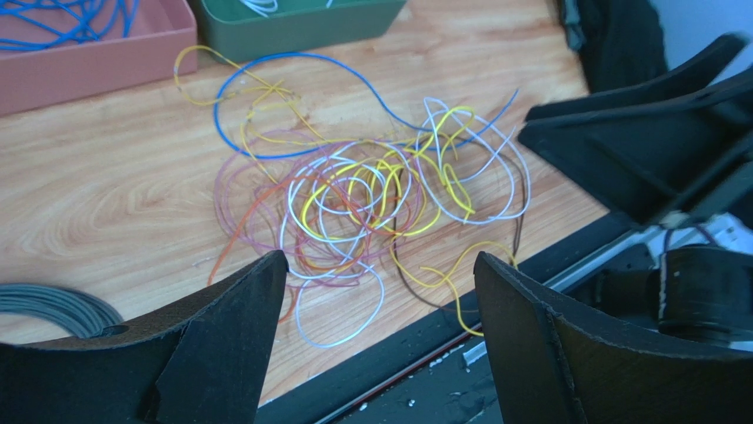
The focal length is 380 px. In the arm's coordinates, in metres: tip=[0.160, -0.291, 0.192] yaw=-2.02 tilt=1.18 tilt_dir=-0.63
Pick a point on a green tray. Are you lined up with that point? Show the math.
Green tray: pixel (304, 27)
Going straight down, the gripper lands at: (292, 292)
Gap right in the picture ≈ -0.015 m, after correcting for the viewing angle (in raw pixels, the point is right of the landing spot)
Gap up in the picture ≈ 0.211 m
Picture right, in the arm's axes = (cos(yaw), sin(yaw)) = (cos(-2.02), sin(-2.02)) = (-0.434, -0.901)
Picture up, in the arm's axes = (-sin(yaw), cos(yaw)) = (0.901, -0.434)
Move = gap right × picture right + gap up × picture up = -0.015 × (-0.434, -0.901) + 0.211 × (0.901, -0.434) = (0.197, -0.078) m
Goal = tip + move = (0.160, -0.291) + (0.197, -0.078) = (0.357, -0.369) m
Length of the move = √(0.197² + (-0.078)²) = 0.212 m
Lined up (within 0.02 m)? 0.212 ≥ 0.02, so no
